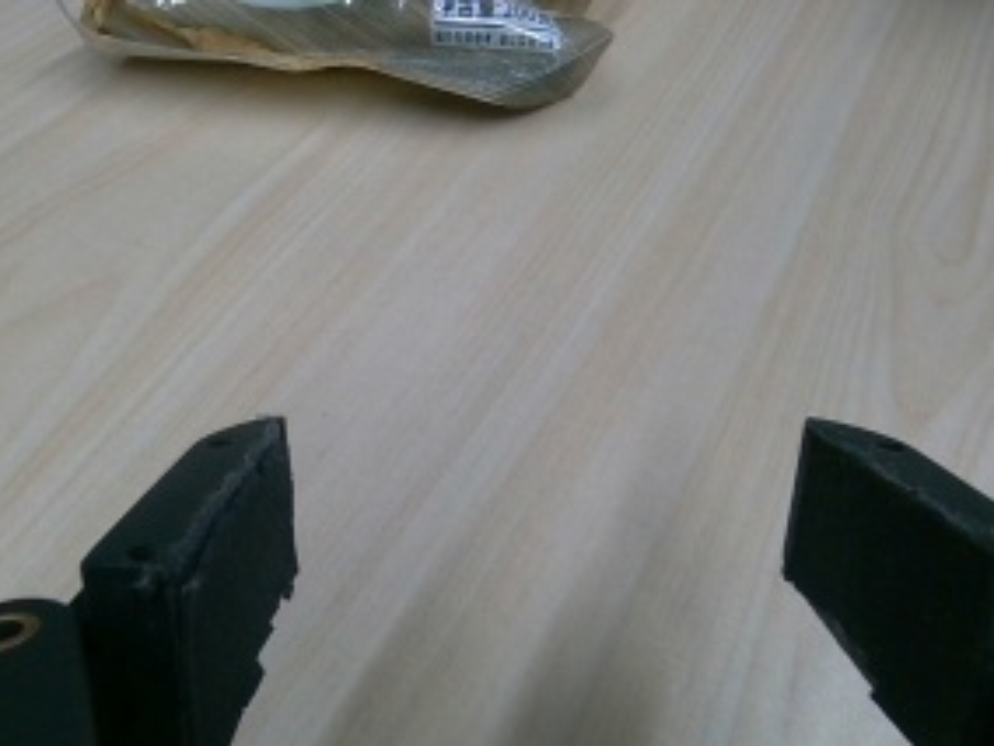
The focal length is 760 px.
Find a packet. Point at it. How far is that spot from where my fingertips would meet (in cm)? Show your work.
Where the fingertips would meet: pixel (545, 464), depth ≈ 11.2 cm
Packet: pixel (505, 54), depth ≈ 19.7 cm
Forward = object depth − fingertip depth = 19.7 − 11.2 = 8.5 cm
Right of the fingertips ≈ -0.2 cm
Down from the fingertips ≈ -10.2 cm
Total distance = √(forward² + right² + down²) = √(8.5² + (-0.2)² + (-10.2)²) = 13.3 cm
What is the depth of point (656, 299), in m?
0.17
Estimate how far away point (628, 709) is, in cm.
12.5
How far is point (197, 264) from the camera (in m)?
0.17
